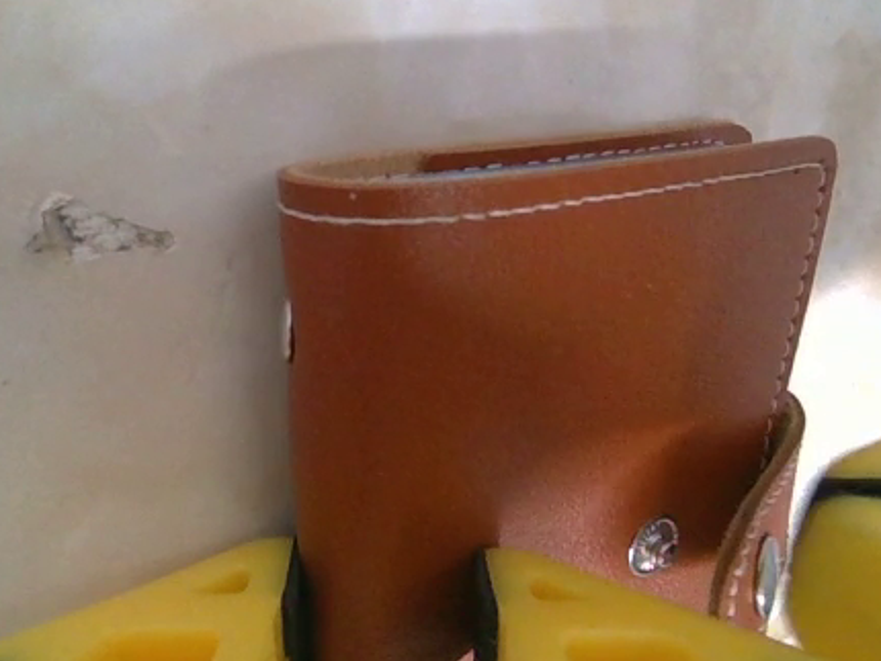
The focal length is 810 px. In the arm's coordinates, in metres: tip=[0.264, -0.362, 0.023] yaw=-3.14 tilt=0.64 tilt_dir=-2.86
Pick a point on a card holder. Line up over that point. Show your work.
Card holder: pixel (554, 408)
Going straight down, the gripper lands at: (392, 585)
Offset right in the picture: about 0.013 m
Offset up in the picture: about 0.023 m
Picture right, in the arm's axes = (cos(yaw), sin(yaw)) = (cos(-3.14), sin(-3.14)) = (-1.000, -0.002)
Picture up, in the arm's axes = (-sin(yaw), cos(yaw)) = (0.002, -1.000)
Move = offset right * picture right + offset up * picture up = 0.013 * (-1.000, -0.002) + 0.023 * (0.002, -1.000) = (-0.013, -0.023) m
New position = tip + move = (0.264, -0.362) + (-0.013, -0.023) = (0.251, -0.385) m
Length of the move = sqrt((-0.013)^2 + (-0.023)^2) = 0.026 m
Lined up already (within 0.02 m)? 0.026 >= 0.02, so no
